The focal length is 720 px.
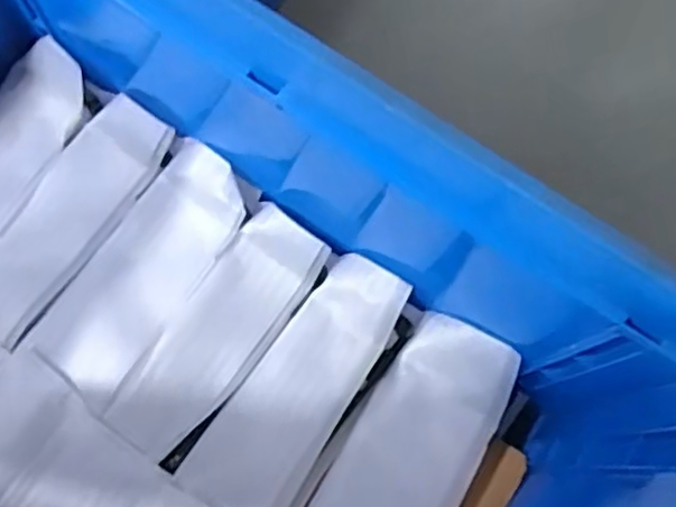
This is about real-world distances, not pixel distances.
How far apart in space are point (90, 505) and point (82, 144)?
0.303 m

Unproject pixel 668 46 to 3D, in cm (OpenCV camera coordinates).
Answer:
(81.0, -50.6, 178.1)

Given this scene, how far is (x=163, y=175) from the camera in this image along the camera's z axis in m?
0.622

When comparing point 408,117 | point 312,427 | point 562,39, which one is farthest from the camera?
point 562,39

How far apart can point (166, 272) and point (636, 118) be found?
1.630m

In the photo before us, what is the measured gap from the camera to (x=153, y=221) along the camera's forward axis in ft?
2.012

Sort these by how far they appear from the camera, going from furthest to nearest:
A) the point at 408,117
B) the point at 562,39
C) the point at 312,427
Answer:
the point at 562,39 → the point at 312,427 → the point at 408,117

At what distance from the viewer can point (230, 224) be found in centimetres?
60.9

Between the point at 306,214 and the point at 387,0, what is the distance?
1.402 m

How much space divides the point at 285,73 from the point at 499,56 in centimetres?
165.6

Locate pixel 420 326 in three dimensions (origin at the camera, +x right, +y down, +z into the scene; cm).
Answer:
(6.8, 6.0, 59.6)

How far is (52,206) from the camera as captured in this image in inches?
24.87

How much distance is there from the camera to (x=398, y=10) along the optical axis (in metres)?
1.902

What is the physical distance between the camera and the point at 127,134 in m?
0.625

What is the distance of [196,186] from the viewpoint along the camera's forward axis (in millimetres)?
612

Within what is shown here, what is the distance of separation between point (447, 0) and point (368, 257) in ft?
4.710

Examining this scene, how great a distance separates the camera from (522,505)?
580mm

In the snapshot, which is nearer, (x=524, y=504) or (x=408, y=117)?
(x=408, y=117)

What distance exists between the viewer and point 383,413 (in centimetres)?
58.2

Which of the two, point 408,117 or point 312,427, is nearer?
point 408,117

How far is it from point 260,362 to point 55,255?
202 mm

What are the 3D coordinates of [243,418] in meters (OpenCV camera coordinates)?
(-0.077, 0.134, 0.587)

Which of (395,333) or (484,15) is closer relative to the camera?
(395,333)
